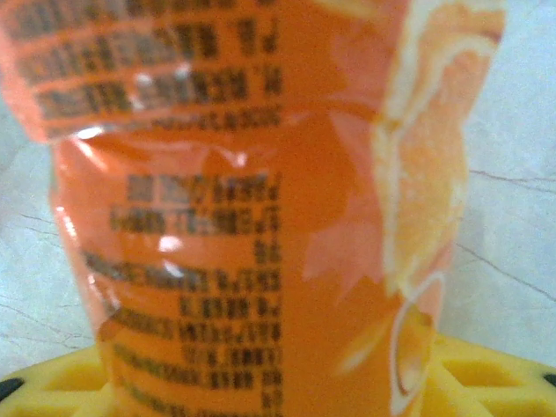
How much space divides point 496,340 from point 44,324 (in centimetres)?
15.1

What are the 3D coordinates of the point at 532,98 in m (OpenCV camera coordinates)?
(0.054, -0.023, 0.073)

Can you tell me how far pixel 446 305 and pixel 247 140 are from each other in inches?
2.86

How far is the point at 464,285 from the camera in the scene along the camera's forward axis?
0.087 metres

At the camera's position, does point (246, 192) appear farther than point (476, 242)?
No

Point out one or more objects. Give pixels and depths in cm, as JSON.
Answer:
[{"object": "orange-labelled bottle", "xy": [262, 201], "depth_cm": 4.7}]

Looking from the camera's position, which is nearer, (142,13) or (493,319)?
(142,13)

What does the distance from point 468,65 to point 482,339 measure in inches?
2.68

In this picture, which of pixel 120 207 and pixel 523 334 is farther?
pixel 523 334

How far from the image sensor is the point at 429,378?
2.52 inches

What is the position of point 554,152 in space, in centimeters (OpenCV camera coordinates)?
(6.0, -1.2, 7.5)

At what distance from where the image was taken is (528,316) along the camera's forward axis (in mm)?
86

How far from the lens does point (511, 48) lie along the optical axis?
71mm

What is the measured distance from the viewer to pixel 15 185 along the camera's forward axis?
0.113 m

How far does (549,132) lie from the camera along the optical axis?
0.074 metres

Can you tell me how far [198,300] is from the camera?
0.153 feet

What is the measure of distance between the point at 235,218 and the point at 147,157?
0.016m

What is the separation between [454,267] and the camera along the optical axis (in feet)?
0.284
